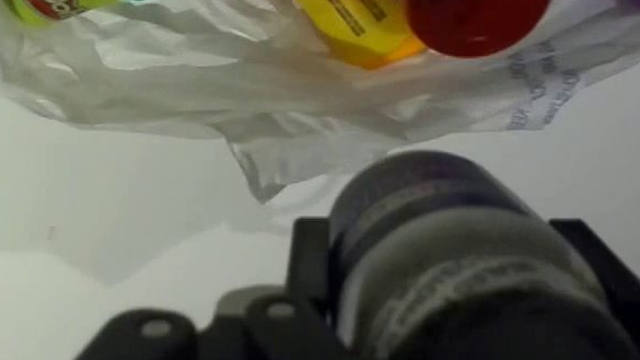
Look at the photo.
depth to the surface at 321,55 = 0.333 metres
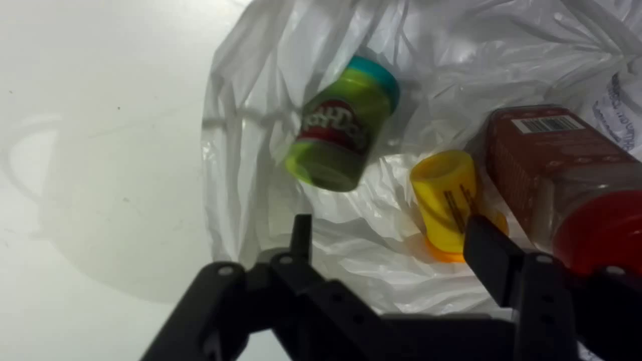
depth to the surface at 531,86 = 0.205 metres
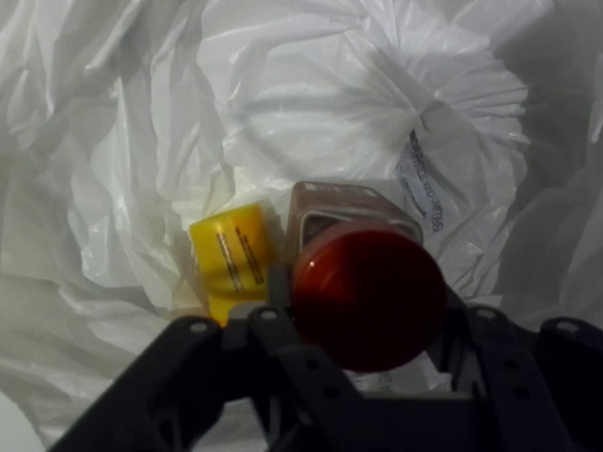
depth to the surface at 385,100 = 0.233 metres
